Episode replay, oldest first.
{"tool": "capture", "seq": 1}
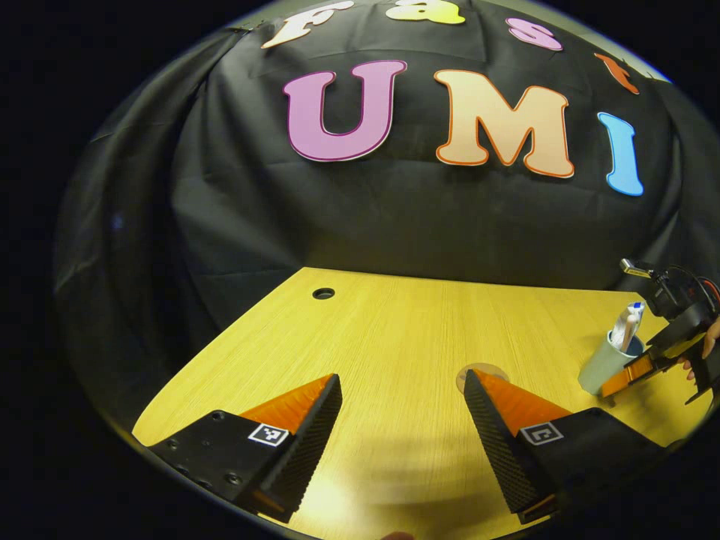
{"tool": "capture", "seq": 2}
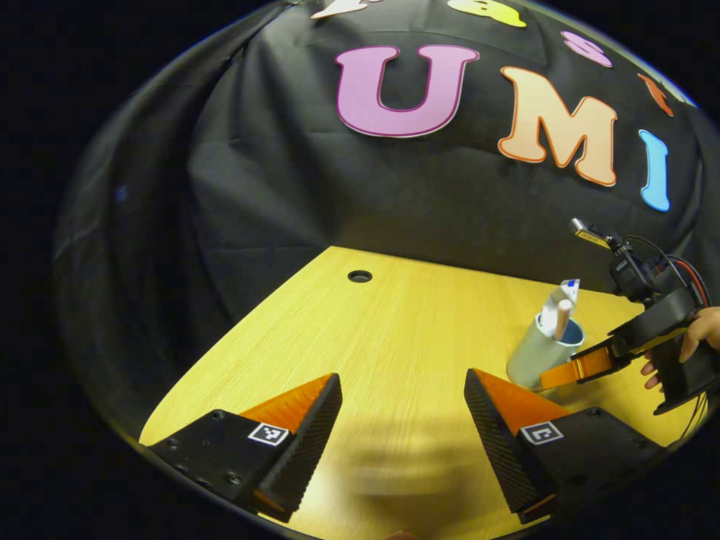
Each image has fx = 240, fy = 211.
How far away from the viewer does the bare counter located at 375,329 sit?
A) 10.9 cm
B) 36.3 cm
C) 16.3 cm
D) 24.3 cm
B) 36.3 cm
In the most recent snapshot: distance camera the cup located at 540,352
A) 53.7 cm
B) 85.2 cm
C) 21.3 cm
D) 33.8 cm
C) 21.3 cm
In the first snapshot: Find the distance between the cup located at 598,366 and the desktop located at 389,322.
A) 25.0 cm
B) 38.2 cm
B) 38.2 cm
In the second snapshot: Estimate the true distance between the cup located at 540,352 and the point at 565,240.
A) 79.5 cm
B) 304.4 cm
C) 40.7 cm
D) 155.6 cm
C) 40.7 cm
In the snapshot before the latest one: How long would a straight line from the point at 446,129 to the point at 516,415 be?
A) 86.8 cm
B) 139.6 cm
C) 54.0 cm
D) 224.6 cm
C) 54.0 cm
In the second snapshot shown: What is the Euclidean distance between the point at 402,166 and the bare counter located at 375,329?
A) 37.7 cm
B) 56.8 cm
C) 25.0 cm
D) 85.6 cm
A) 37.7 cm
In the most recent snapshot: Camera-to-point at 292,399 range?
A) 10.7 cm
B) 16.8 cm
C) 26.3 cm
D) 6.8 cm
A) 10.7 cm
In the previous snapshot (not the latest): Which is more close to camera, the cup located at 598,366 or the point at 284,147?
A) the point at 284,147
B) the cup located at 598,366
B) the cup located at 598,366
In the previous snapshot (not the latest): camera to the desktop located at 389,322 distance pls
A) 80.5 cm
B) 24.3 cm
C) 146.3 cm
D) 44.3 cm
D) 44.3 cm
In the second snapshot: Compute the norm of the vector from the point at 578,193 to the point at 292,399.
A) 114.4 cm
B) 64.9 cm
B) 64.9 cm
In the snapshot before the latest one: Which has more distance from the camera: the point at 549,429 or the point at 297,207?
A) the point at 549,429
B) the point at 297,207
B) the point at 297,207
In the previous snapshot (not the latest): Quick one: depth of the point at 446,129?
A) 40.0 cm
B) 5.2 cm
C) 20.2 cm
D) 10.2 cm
A) 40.0 cm
